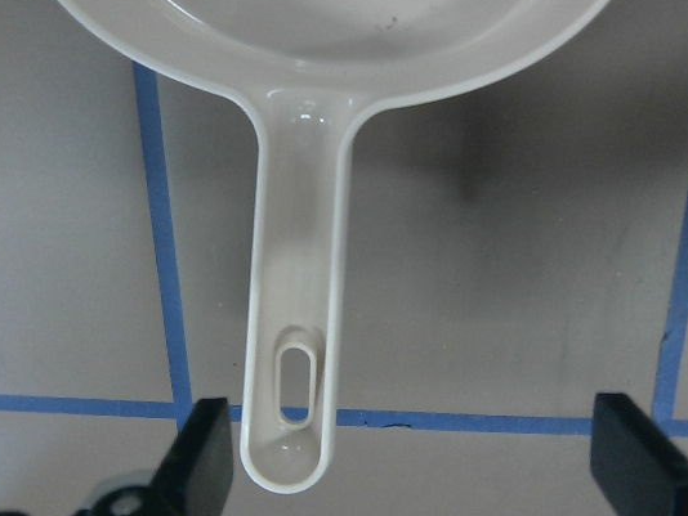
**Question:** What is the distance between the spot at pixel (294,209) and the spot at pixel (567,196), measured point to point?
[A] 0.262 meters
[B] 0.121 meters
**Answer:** [B] 0.121 meters

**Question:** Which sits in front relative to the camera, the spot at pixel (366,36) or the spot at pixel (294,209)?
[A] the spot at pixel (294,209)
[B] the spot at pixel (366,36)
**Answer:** [A] the spot at pixel (294,209)

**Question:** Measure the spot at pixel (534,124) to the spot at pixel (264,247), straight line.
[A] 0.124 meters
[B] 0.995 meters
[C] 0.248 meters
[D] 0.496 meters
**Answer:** [A] 0.124 meters

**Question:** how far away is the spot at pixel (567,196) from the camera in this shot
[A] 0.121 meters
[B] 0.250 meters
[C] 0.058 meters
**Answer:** [B] 0.250 meters

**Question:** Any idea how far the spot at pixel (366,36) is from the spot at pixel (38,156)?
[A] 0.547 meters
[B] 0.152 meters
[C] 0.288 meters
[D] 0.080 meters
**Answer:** [B] 0.152 meters

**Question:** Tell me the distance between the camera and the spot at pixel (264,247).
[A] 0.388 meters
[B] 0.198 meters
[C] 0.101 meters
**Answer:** [B] 0.198 meters

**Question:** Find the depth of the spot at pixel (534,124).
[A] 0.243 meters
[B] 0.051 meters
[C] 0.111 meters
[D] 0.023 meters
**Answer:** [A] 0.243 meters

